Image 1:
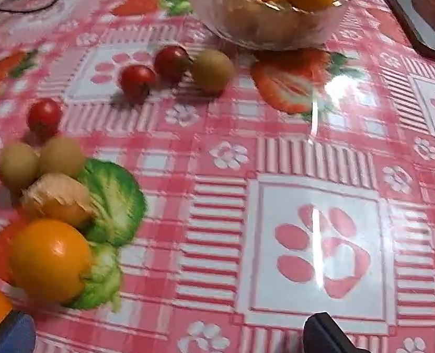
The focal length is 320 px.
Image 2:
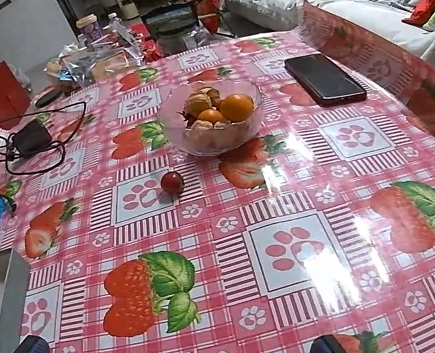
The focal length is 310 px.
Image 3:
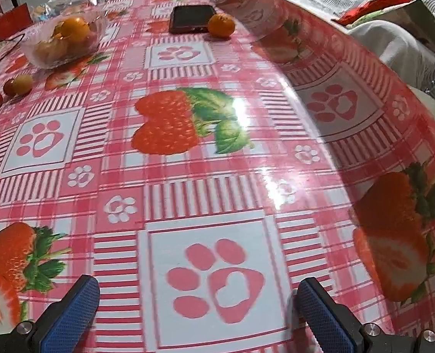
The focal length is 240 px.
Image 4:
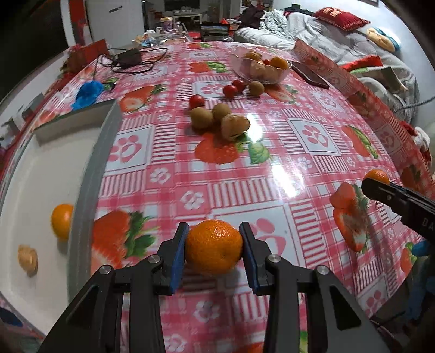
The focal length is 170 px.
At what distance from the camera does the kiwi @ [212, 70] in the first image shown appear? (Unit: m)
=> Roughly 0.180 m.
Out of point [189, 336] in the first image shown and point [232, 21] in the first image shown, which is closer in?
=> Point [189, 336] in the first image shown sits closer.
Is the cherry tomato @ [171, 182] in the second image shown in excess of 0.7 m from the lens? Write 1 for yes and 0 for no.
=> 0
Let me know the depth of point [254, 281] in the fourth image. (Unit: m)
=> Depth: 0.066 m.
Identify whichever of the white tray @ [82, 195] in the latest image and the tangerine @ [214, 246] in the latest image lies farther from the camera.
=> I think the white tray.
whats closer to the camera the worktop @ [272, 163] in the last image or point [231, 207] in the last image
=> Point [231, 207] in the last image is in front.
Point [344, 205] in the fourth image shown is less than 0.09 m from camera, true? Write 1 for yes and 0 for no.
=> 0
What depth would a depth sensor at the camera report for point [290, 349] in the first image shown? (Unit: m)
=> Roughly 0.113 m.
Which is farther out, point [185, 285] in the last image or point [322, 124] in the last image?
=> Point [322, 124] in the last image is deeper.
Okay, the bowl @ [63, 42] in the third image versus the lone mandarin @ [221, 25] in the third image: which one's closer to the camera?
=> I'd say the bowl.
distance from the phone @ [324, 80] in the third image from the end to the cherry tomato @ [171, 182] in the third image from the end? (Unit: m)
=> Somewhere around 0.281 m.
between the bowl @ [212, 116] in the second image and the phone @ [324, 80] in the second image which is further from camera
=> The farther one is the phone.
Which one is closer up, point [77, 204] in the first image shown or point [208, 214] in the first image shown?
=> Point [77, 204] in the first image shown is closer to the camera.
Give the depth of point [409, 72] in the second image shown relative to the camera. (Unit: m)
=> It's about 0.364 m away.
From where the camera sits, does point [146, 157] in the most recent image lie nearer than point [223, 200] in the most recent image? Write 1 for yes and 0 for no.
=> 0
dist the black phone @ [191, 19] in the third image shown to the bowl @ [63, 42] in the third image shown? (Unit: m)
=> Best guess: 0.193 m.
